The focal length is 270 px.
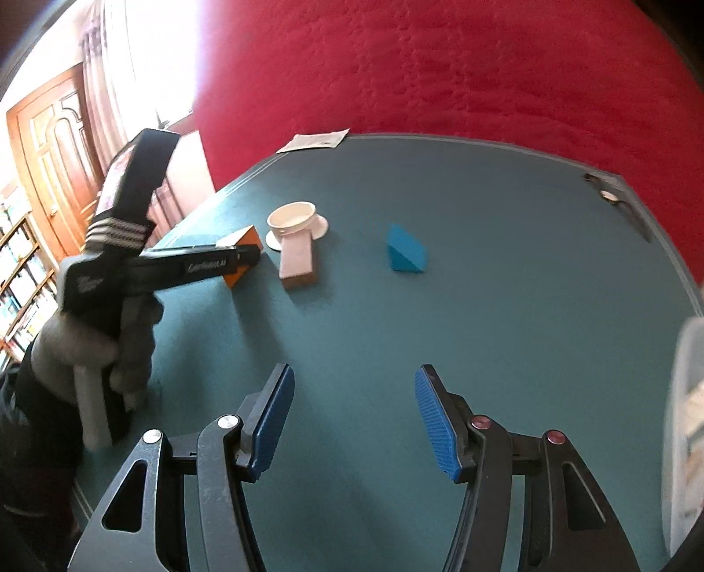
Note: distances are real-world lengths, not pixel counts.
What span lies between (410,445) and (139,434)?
19.2cm

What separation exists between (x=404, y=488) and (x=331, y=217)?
0.847 feet

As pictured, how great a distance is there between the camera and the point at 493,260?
0.672ft

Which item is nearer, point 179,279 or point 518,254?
point 179,279

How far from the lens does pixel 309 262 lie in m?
0.211

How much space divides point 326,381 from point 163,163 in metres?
0.164

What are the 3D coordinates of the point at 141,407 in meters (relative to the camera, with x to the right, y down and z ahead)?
(-0.167, 0.086, 0.154)

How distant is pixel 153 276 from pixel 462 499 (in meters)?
0.196

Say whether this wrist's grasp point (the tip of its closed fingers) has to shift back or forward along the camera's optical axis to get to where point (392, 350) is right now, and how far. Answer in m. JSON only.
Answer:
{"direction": "forward", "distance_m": 0.036}

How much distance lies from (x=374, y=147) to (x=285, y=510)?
51.9cm

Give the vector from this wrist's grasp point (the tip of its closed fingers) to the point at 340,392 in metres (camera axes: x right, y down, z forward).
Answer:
(-0.008, 0.017, 0.022)

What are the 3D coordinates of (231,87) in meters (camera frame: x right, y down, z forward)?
(-0.355, -0.621, 0.552)

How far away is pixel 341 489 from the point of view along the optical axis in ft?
0.369

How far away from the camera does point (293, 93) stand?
0.522m

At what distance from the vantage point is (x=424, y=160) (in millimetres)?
370

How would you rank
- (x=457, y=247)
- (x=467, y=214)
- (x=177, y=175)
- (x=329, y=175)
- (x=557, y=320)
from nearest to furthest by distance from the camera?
(x=557, y=320)
(x=457, y=247)
(x=467, y=214)
(x=329, y=175)
(x=177, y=175)

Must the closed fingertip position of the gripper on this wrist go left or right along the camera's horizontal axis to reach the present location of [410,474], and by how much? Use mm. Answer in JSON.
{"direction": "right", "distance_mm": 28}

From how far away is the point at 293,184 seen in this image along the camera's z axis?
371 mm

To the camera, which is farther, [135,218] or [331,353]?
[331,353]

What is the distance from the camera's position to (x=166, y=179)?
1458 mm

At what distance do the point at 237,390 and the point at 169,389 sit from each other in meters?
0.065

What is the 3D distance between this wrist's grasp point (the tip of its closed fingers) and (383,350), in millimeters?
42

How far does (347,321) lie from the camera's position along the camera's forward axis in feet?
0.608

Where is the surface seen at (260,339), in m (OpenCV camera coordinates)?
(-0.066, 0.029, 0.185)

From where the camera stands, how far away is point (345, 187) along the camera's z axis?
333 mm

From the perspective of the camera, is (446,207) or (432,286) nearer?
(432,286)

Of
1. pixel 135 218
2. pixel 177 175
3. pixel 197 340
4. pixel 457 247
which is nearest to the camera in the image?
pixel 135 218
